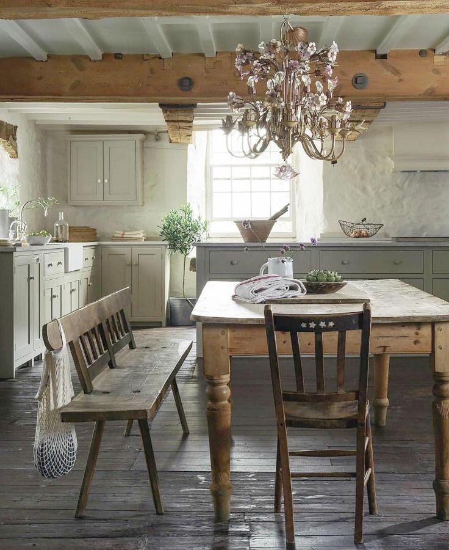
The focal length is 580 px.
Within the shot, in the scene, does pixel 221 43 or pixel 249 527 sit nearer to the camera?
pixel 249 527

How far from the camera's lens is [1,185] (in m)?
6.38

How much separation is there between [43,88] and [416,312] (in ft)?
13.6

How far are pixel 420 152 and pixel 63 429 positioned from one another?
533cm

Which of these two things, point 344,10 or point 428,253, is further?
point 428,253

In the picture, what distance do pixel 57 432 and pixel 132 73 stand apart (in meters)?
3.76

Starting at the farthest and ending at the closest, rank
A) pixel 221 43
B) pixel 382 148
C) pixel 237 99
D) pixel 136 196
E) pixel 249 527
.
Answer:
pixel 136 196 > pixel 382 148 > pixel 221 43 > pixel 237 99 > pixel 249 527

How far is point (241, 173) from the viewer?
836 cm

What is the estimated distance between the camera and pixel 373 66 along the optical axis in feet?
17.0

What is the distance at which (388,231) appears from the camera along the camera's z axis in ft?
22.1

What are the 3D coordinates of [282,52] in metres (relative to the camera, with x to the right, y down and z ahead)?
(0.37, -1.44, 3.75)

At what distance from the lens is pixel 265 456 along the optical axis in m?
3.14

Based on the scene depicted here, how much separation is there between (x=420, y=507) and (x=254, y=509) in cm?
72

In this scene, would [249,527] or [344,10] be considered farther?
[344,10]

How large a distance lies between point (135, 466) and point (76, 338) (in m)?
0.85

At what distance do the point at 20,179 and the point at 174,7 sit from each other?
423 cm

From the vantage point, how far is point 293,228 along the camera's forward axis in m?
8.17

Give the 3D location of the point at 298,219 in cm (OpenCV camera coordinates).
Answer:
(102, -77, 792)

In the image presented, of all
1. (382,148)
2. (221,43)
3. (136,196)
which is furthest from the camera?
(136,196)

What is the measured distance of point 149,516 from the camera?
244cm

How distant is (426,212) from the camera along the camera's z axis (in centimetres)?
670

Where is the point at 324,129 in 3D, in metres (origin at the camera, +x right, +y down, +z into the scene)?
(0.57, -0.83, 3.30)

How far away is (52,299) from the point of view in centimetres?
576
